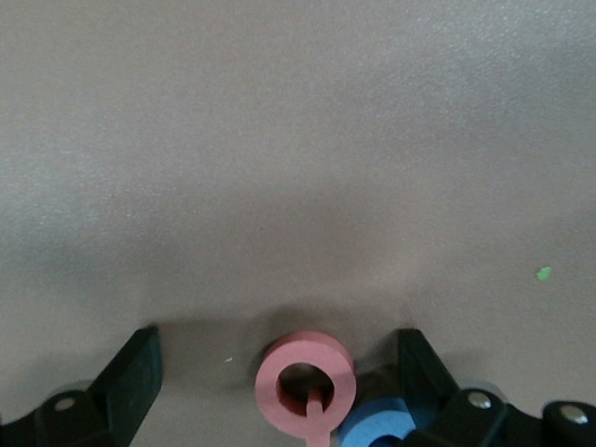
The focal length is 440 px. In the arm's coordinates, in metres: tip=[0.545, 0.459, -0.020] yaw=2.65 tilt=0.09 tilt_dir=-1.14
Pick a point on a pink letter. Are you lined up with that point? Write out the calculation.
Pink letter: pixel (305, 381)
Going straight down, the gripper lands at: (279, 337)
Offset right in the picture ≈ 0.011 m
Offset up in the picture ≈ -0.008 m
Picture right, in the arm's axes = (cos(yaw), sin(yaw)) = (cos(2.65), sin(2.65)) = (-0.882, 0.472)
Picture up, in the arm's axes = (-sin(yaw), cos(yaw)) = (-0.472, -0.882)
Move = offset right × picture right + offset up × picture up = 0.011 × (-0.882, 0.472) + (-0.008) × (-0.472, -0.882) = (-0.006, 0.012) m
New position = tip + move = (0.545, 0.459) + (-0.006, 0.012) = (0.539, 0.471) m
Distance to move = √((-0.006)² + 0.012²) = 0.013 m
Lined up (within 0.02 m)? 0.013 < 0.02, so yes
